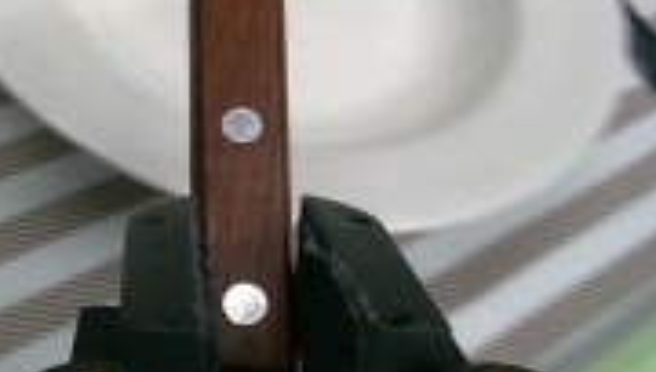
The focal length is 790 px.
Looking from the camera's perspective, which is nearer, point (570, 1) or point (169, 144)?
point (169, 144)

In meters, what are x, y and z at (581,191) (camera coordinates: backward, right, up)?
(-0.268, 0.077, -0.002)

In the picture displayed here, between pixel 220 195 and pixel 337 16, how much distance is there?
6.96 inches

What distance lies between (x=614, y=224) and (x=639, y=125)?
0.048m

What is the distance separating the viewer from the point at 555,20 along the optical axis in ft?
0.854

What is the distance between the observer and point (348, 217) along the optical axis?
0.330ft

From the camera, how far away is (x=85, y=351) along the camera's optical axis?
0.266ft

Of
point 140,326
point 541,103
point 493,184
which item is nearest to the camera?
point 140,326

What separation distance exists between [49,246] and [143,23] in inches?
3.11

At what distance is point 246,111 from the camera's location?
102mm

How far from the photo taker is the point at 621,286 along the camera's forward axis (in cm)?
25.2

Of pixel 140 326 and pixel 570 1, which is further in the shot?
pixel 570 1

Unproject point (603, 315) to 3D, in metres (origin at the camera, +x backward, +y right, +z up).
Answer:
(-0.242, 0.076, -0.037)

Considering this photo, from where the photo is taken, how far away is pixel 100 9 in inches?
9.15

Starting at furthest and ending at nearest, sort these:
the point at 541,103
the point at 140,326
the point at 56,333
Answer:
the point at 541,103 → the point at 56,333 → the point at 140,326

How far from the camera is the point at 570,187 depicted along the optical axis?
0.267 meters

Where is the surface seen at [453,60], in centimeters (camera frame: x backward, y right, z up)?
(-26.0, 3.7, 3.9)

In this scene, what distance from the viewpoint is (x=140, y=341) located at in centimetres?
7.3

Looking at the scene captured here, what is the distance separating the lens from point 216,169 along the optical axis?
9.9cm

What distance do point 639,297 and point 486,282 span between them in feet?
0.161

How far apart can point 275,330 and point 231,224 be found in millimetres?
14

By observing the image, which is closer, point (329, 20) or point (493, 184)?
point (493, 184)
